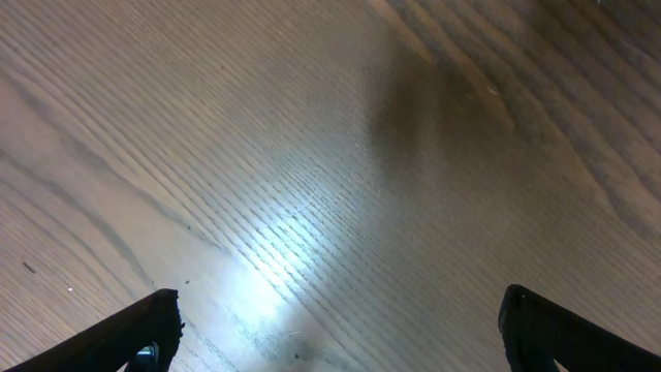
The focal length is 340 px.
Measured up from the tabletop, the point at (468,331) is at 0 cm.
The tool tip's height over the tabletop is 12 cm.
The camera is 21 cm above the tabletop.
